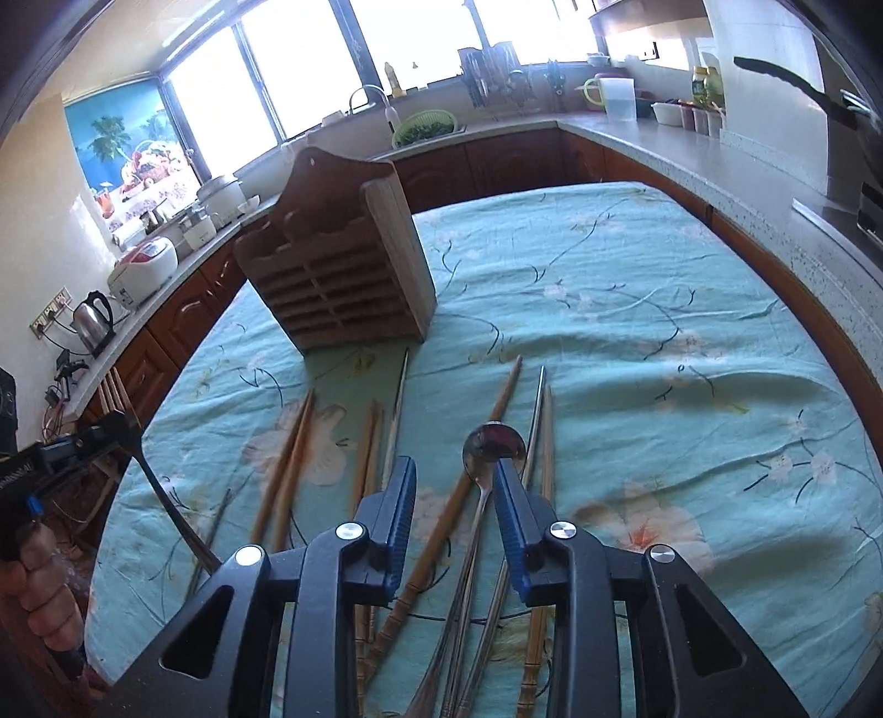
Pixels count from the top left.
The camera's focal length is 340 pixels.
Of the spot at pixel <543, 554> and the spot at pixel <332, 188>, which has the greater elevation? spot at pixel <332, 188>
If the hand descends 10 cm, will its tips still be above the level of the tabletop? no
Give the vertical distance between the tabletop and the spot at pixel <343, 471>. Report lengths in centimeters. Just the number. 0.0
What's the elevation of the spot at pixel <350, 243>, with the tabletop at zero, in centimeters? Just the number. 10.0
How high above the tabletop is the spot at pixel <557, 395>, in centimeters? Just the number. 0.0
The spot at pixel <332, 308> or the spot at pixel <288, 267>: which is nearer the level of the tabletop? spot at pixel <332, 308>
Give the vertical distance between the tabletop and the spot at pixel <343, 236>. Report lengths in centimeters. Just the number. 10.7
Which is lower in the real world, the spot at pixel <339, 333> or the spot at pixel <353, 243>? spot at pixel <339, 333>
